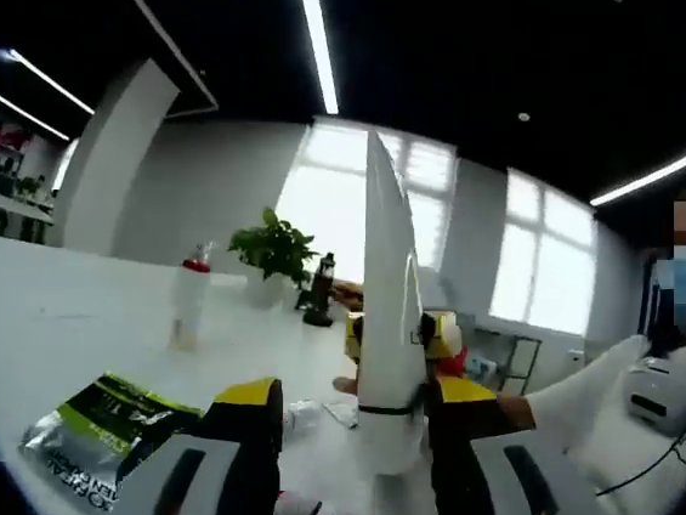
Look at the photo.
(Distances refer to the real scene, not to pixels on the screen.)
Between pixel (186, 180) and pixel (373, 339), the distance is 11 feet.
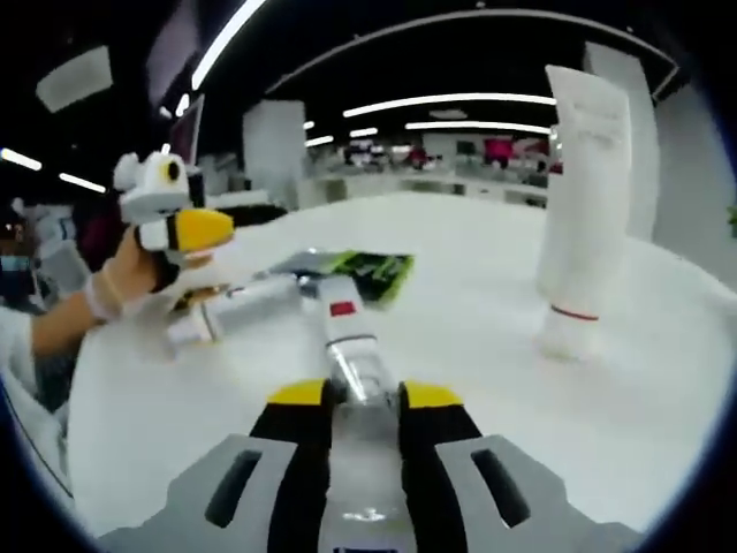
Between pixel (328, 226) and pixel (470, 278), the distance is 1 foot.
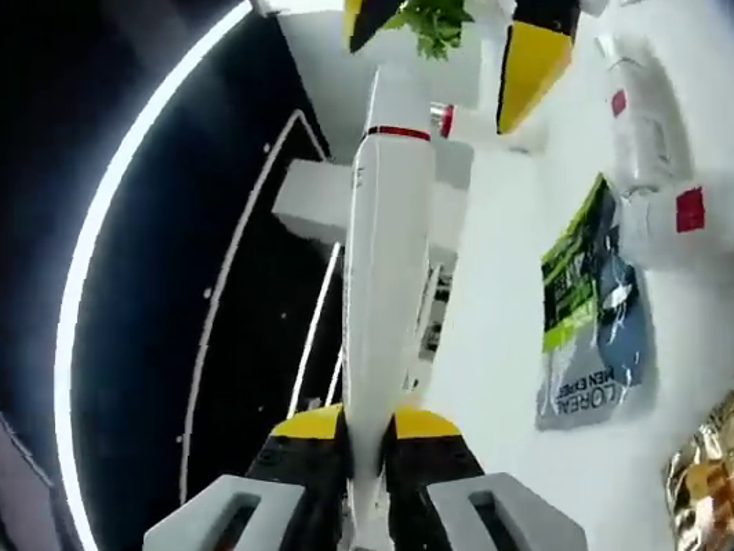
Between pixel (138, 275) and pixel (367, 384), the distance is 8 feet.
